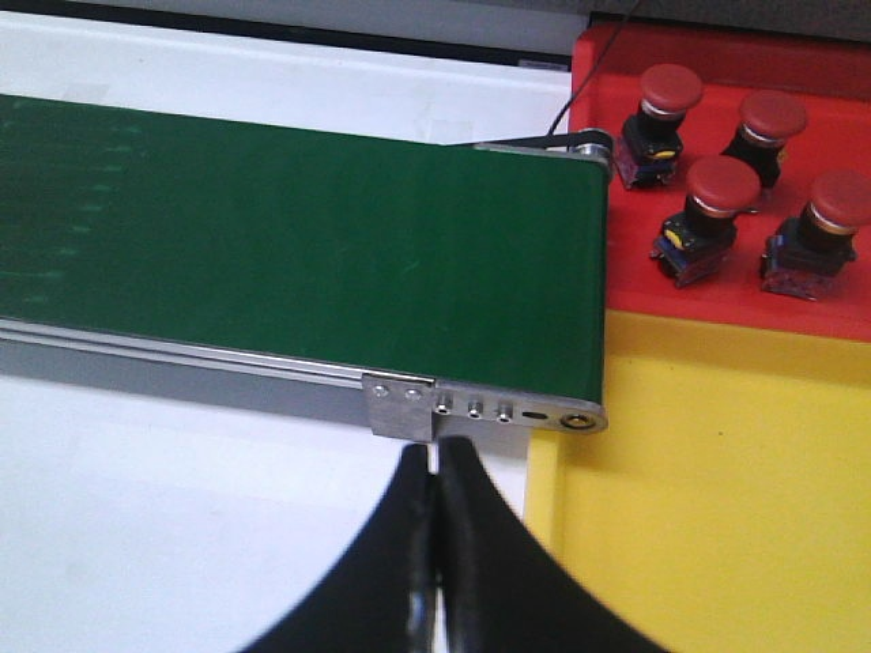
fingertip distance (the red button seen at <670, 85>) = 35.6cm.
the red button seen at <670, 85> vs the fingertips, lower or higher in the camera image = Higher.
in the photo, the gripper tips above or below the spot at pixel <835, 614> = Above.
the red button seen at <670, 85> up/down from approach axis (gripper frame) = Up 5.6cm.
